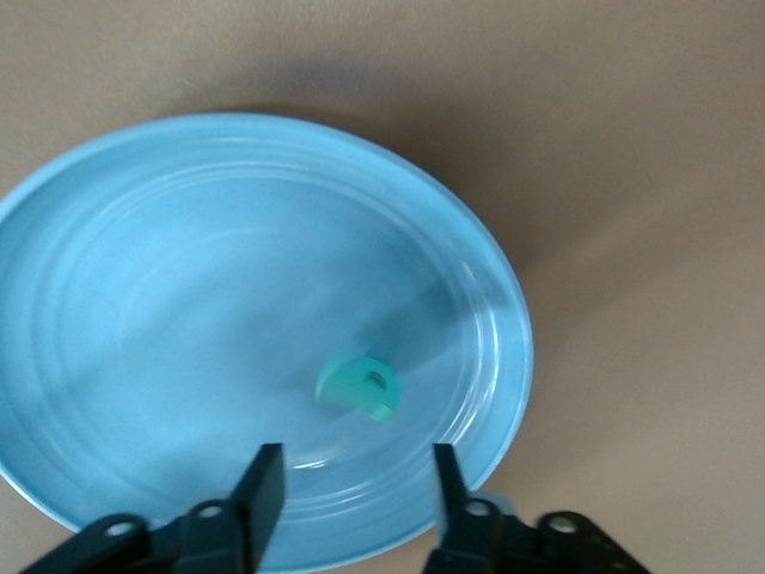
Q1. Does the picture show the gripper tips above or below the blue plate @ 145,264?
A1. below

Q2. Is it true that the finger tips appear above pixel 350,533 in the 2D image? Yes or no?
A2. yes

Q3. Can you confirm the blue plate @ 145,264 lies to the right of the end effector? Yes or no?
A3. no

